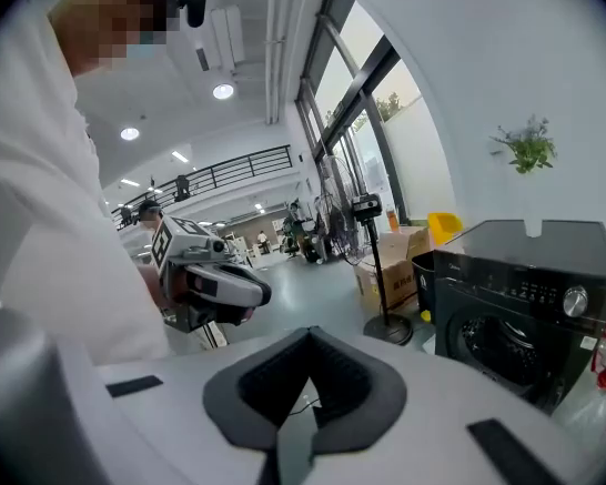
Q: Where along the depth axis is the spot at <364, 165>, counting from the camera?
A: About 101.9 in
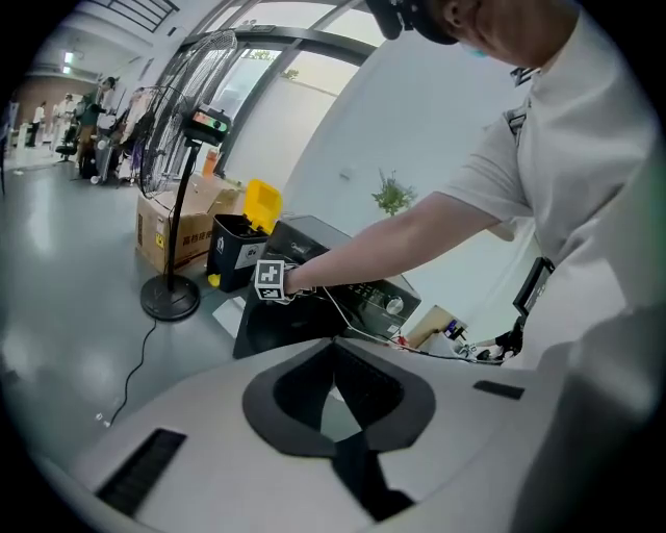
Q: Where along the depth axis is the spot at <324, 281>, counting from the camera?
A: About 13.2 in
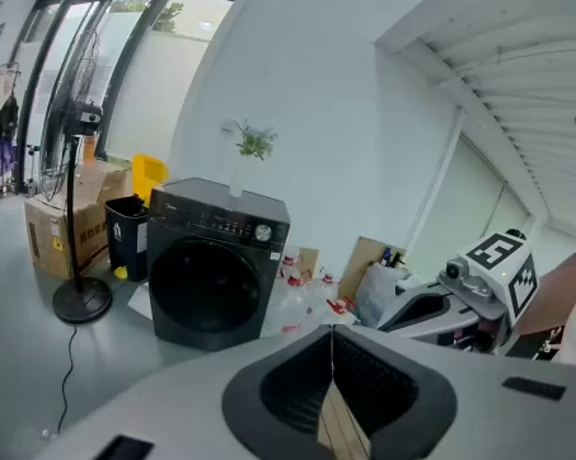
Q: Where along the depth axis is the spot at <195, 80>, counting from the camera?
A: About 47.0 in
